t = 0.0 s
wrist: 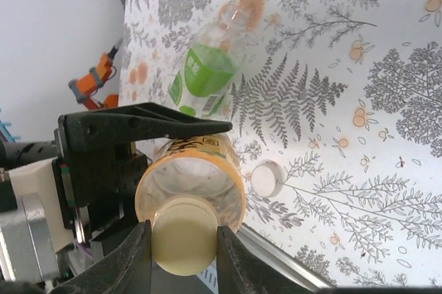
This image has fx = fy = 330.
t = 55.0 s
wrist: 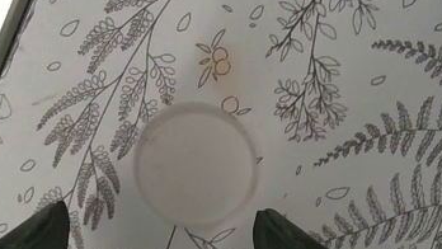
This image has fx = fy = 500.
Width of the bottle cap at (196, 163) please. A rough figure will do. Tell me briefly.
Roughly 43mm.

